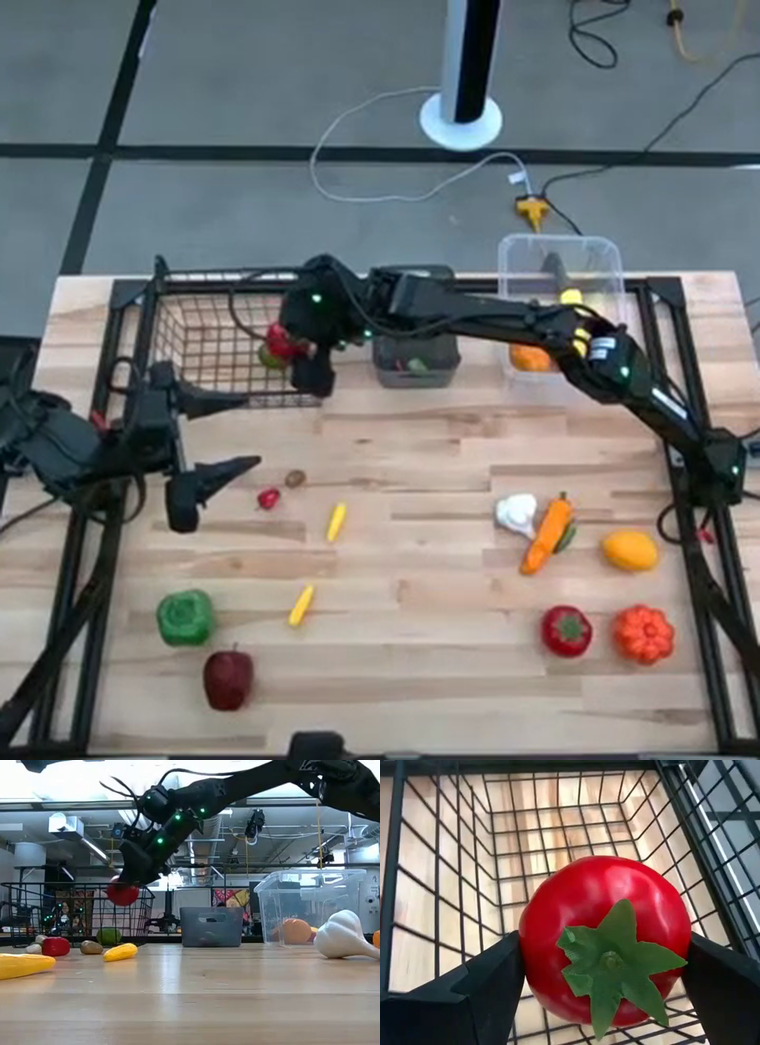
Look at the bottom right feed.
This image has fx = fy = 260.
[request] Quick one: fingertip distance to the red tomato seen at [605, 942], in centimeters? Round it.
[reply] 3 centimeters
